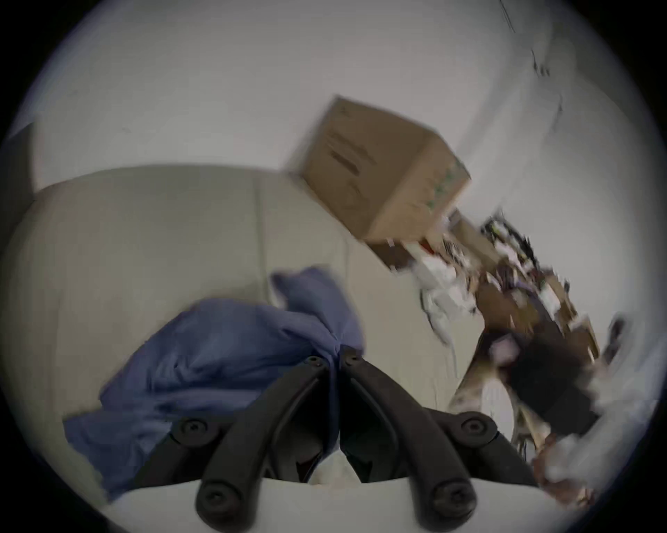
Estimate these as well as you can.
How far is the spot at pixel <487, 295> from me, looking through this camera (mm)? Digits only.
1032

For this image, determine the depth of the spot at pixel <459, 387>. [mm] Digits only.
419

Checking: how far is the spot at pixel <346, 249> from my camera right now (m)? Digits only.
0.664

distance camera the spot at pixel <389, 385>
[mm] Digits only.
69

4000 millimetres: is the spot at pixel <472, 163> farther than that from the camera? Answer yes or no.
No.

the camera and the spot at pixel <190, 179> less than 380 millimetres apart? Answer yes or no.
No.

